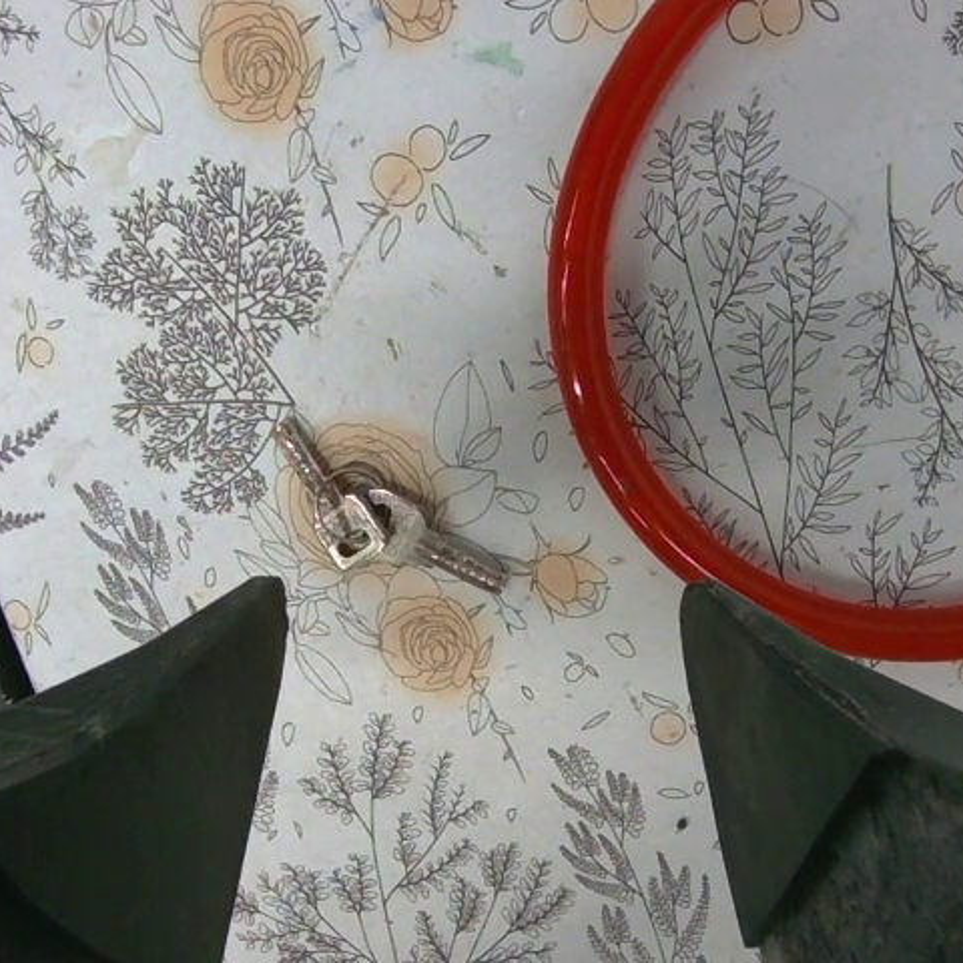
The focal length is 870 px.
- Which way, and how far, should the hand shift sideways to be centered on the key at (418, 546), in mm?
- 17 millimeters left, more or less.
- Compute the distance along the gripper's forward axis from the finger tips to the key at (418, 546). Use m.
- Something like 0.05 meters.
